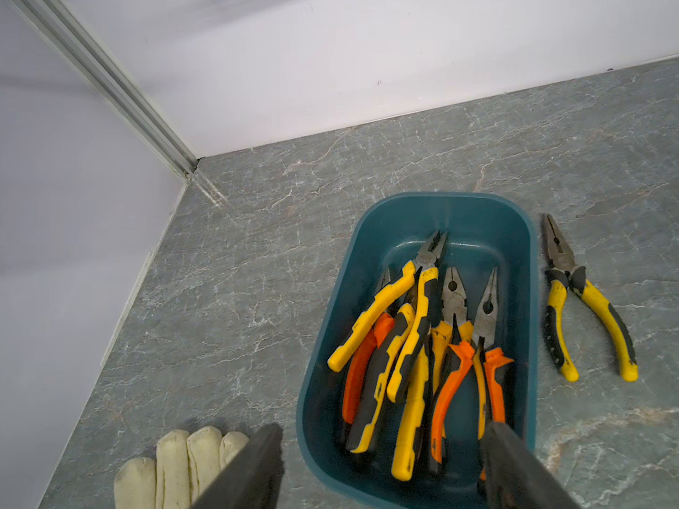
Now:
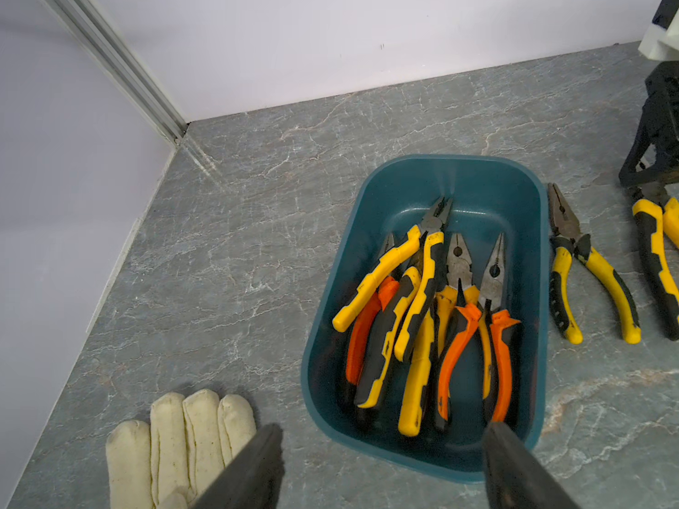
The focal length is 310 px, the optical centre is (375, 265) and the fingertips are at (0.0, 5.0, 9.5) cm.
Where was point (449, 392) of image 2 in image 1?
[444, 432]
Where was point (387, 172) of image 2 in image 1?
[383, 208]
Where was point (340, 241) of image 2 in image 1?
[338, 275]
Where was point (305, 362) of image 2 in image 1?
[301, 401]
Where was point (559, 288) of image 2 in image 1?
[554, 322]
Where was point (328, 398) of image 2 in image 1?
[324, 439]
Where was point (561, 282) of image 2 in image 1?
[555, 317]
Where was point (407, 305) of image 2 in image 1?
[400, 345]
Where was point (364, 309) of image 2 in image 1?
[359, 347]
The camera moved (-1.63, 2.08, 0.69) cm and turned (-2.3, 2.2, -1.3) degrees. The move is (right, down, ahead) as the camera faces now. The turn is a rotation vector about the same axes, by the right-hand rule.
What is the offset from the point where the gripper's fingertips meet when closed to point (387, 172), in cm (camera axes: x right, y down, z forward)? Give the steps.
Match in image 1: (383, 208)
Lens distortion: small, but non-square pixels can throw off triangulation
Depth by eye: about 31.5 cm
Right of the camera: about 1.2 cm
Down from the camera: about -8.9 cm
From the fingertips = (right, down, depth) - fingertips = (1.2, -8.9, 31.5) - (0.0, 5.0, 9.5) = (1.2, -13.9, 22.0) cm
If I closed now, would that point be between the fingertips? no
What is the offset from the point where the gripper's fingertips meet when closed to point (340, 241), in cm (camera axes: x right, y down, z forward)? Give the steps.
Match in image 1: (338, 275)
Lens distortion: small, but non-square pixels can throw off triangulation
Depth by eye: about 27.8 cm
Right of the camera = (x - centre x) * depth / focal length = (340 - 375) * 27.8 / 310 = -3.1 cm
Down from the camera = (y - centre y) * depth / focal length = (241 - 265) * 27.8 / 310 = -2.2 cm
From the fingertips = (right, down, depth) - fingertips = (-3.1, -2.2, 27.8) - (0.0, 5.0, 9.5) = (-3.1, -7.2, 18.3) cm
If I closed now, would that point be between the fingertips? no
